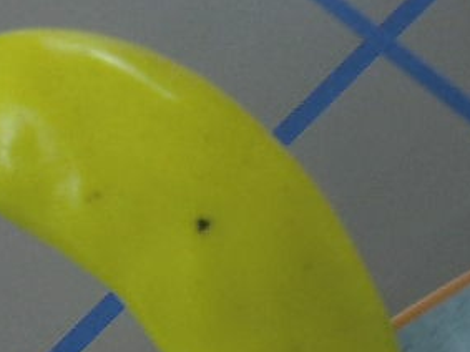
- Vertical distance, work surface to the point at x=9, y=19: 0.0 centimetres
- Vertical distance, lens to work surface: 33.3 centimetres
